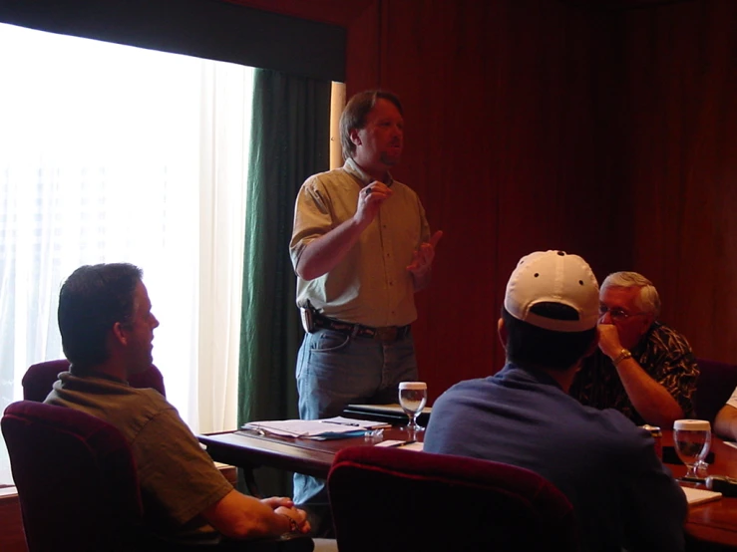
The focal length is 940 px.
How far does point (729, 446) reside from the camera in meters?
2.46

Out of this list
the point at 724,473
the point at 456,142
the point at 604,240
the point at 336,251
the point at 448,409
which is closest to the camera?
the point at 448,409

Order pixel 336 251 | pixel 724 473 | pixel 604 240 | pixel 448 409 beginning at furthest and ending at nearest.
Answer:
pixel 604 240
pixel 336 251
pixel 724 473
pixel 448 409

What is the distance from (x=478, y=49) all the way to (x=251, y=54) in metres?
1.55

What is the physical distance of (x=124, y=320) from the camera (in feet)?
6.56

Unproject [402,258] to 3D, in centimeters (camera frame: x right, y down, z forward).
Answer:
(12, -6, 336)

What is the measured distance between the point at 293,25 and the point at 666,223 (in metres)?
2.70

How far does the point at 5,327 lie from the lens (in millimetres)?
3494

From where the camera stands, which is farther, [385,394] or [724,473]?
[385,394]

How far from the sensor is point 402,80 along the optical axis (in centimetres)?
460

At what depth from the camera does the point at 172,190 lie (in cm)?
396

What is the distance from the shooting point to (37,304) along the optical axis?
3561 millimetres

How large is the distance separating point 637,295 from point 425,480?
65.3 inches

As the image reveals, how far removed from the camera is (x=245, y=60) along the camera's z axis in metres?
3.90

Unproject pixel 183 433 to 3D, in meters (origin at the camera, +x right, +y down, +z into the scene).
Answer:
(-0.37, 0.32, 1.88)

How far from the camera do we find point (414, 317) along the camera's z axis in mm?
3320

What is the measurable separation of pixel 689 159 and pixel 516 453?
447 centimetres

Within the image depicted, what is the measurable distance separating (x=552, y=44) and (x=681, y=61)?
793 millimetres

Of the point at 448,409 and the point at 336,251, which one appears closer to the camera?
the point at 448,409

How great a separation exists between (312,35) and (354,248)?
1338 millimetres

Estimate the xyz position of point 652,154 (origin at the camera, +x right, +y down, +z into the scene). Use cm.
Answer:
(172, -73, 566)

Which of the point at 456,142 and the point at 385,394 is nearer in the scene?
the point at 385,394

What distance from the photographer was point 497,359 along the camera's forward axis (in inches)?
200
